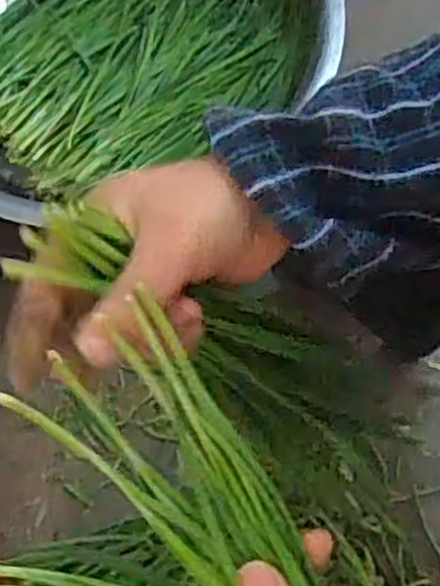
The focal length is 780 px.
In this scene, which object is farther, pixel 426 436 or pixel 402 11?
pixel 402 11

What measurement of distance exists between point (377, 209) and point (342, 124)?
0.043m

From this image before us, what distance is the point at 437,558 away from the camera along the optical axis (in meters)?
0.776

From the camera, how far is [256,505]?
1.027 feet

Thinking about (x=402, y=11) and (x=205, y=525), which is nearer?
(x=205, y=525)

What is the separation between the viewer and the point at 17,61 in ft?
2.794

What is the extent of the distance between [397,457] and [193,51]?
1.593 feet

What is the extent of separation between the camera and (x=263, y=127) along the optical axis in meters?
0.312

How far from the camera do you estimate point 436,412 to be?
0.825m

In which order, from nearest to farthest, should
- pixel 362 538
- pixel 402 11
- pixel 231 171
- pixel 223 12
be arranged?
pixel 231 171
pixel 362 538
pixel 223 12
pixel 402 11

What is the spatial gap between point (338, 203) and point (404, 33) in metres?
0.774

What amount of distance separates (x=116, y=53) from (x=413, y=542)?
1.933 ft

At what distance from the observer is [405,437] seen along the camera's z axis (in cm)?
81.7

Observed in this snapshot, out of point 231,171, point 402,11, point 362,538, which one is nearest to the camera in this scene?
point 231,171

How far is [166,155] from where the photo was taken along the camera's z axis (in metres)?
0.778

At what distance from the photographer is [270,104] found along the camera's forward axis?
848 millimetres

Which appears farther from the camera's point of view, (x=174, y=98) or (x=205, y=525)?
(x=174, y=98)

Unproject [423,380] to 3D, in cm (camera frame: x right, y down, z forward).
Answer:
(21.0, 8.9, 83.0)

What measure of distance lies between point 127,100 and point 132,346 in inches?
22.02

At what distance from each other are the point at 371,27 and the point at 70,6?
38.9 centimetres

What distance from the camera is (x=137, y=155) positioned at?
0.766m

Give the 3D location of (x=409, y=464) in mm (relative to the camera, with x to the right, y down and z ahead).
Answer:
(189, 171, 808)

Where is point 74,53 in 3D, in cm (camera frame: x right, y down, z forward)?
(-16.2, -26.6, 84.7)
